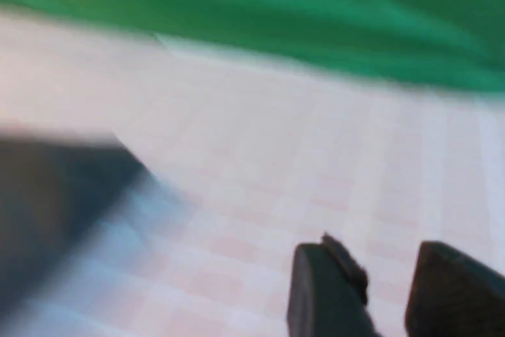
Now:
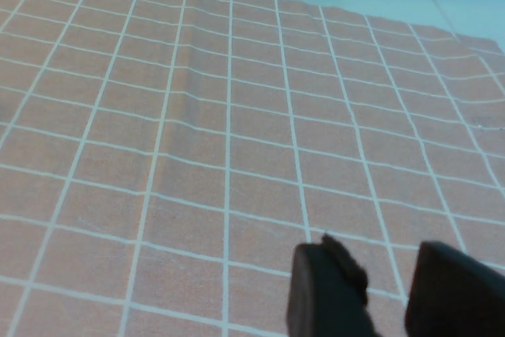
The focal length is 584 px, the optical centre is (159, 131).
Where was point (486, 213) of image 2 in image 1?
out of view
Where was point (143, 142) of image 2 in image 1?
hidden
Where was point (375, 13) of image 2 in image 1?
out of view
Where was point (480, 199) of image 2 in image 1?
out of view
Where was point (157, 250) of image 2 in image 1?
out of view
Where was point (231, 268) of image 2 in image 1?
out of view
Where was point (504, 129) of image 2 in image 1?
out of view
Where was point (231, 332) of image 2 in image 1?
out of view
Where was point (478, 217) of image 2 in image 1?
out of view
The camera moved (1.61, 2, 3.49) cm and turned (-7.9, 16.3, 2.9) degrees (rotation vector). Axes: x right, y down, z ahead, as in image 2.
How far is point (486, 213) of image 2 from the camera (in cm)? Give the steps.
In image 1: out of view, so can't triangulate
Estimated depth: about 39.2 cm
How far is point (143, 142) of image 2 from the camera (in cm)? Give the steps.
In image 1: hidden, so can't triangulate
Estimated depth: about 38.9 cm
